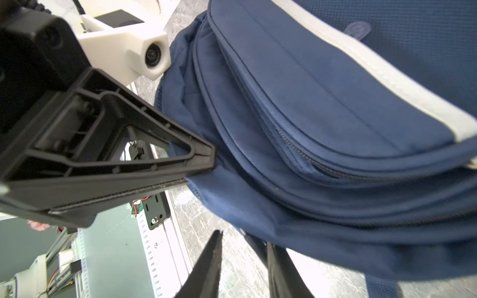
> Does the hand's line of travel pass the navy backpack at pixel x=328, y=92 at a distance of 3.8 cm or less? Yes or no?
no
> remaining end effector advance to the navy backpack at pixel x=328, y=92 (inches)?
1.2
